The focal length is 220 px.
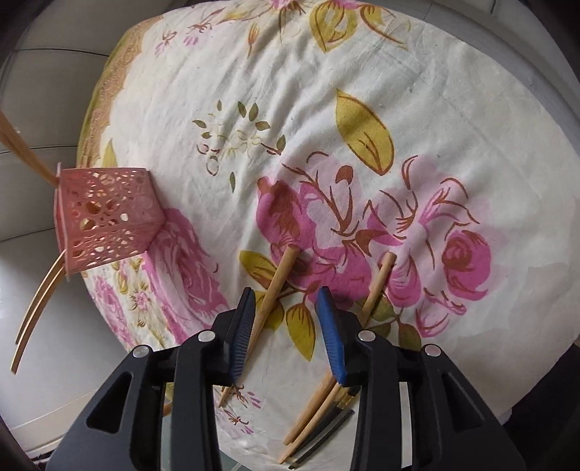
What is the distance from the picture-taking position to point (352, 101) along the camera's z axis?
98 mm

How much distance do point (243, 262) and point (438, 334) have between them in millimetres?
135

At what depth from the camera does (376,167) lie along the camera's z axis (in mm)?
102

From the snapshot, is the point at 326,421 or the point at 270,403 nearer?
the point at 326,421

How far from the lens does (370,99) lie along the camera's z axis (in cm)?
9.4

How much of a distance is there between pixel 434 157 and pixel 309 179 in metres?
0.069

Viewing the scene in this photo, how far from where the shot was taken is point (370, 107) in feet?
0.313

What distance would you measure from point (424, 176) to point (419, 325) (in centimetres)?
8.2

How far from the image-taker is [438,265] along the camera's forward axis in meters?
0.095

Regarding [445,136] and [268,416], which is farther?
[268,416]

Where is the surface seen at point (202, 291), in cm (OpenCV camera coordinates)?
(-7.1, 4.4, 17.8)

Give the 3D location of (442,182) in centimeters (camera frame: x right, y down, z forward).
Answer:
(7.7, -2.8, 8.7)

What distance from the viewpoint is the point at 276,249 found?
0.138 metres

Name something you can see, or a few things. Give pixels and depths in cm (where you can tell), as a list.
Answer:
- thin dark strip (326,438)
- floral cloth (326,73): 10.0 cm
- loose chopstick (268,300): 14.5 cm

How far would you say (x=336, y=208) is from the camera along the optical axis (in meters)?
0.116

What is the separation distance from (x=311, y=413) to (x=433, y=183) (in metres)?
0.190

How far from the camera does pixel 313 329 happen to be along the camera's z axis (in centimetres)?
13.6

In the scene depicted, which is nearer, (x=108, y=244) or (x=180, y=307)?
(x=108, y=244)
